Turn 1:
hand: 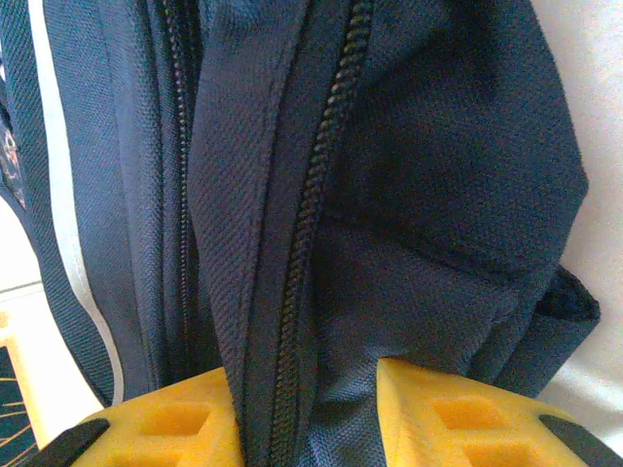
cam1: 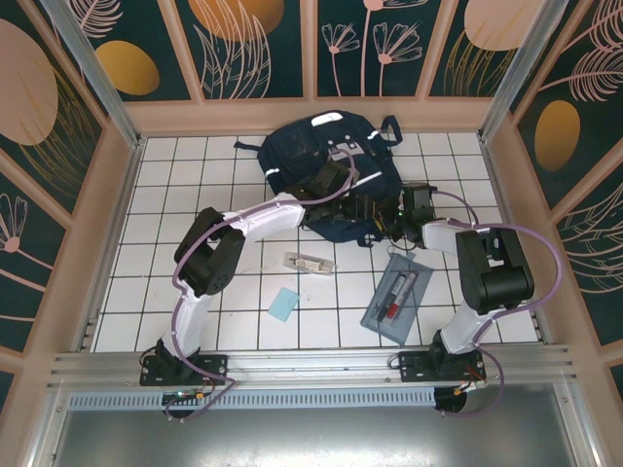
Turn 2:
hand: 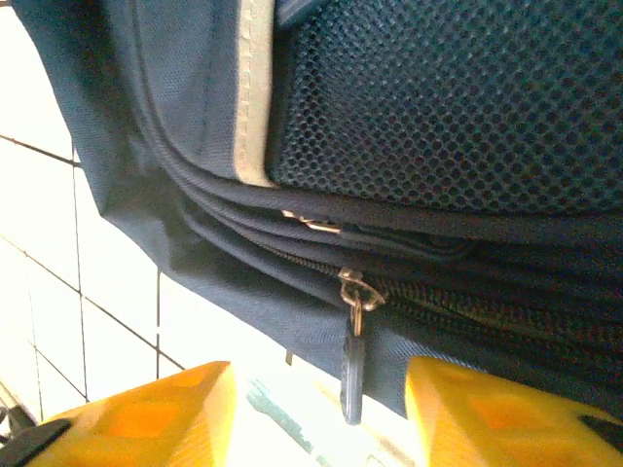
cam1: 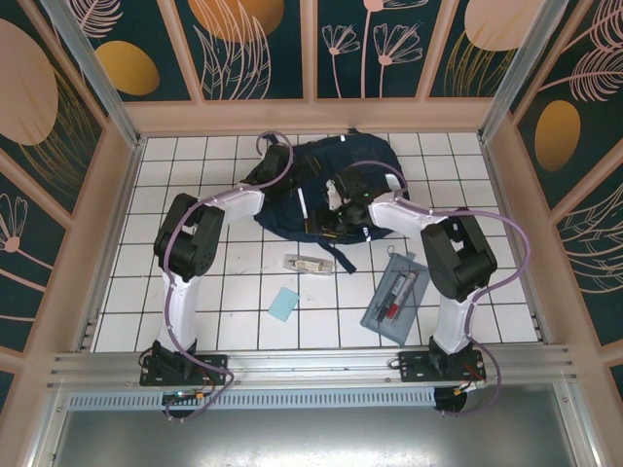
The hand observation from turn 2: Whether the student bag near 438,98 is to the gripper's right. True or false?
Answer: true
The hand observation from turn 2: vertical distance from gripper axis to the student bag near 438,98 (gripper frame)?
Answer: I'd say 6 cm up.
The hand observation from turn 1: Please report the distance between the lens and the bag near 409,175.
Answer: About 8 cm from the camera.
